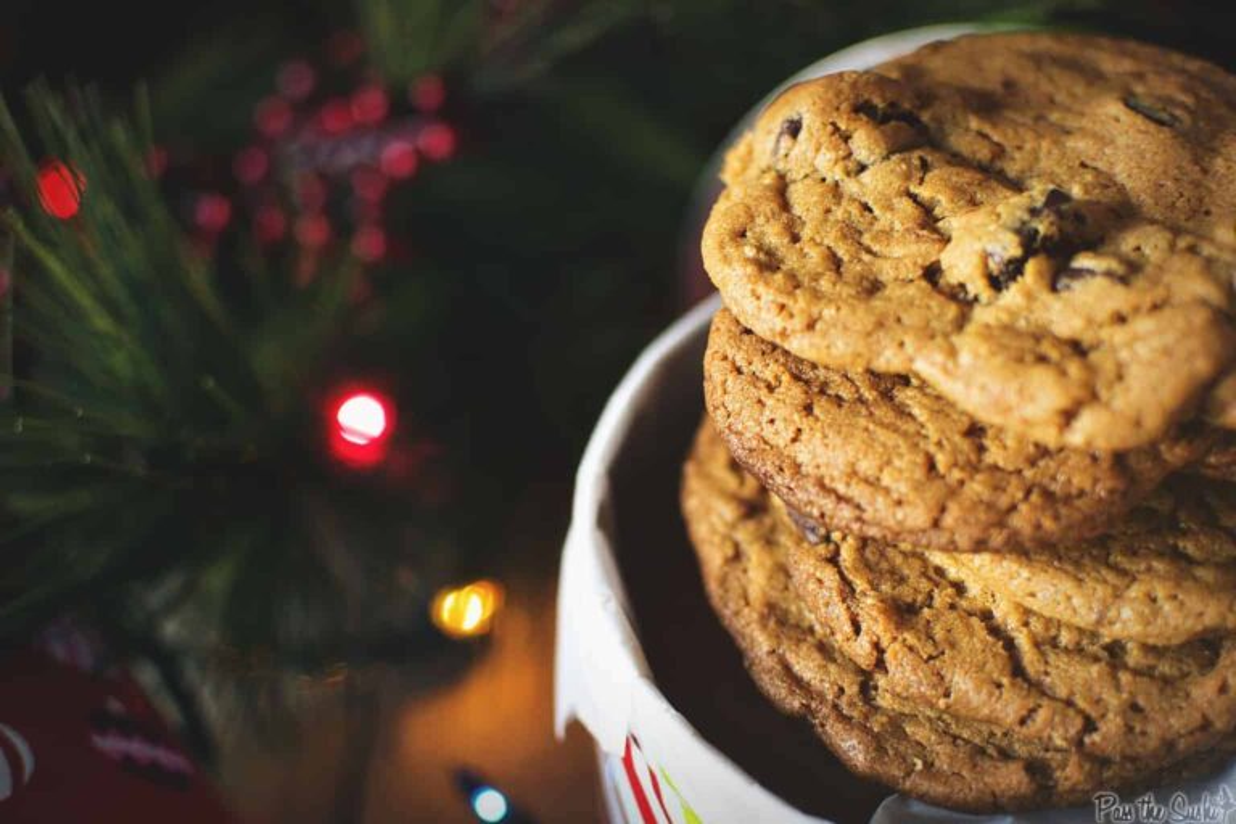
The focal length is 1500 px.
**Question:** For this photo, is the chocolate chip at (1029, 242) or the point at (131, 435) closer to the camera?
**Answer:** the chocolate chip at (1029, 242)

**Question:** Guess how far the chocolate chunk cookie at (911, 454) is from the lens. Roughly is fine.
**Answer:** about 22 centimetres

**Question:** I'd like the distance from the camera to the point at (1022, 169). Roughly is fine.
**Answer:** about 24 centimetres

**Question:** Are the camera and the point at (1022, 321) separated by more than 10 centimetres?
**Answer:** yes

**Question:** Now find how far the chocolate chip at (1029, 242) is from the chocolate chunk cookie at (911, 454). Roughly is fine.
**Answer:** about 4 centimetres

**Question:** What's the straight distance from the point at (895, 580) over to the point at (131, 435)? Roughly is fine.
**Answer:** about 15 centimetres

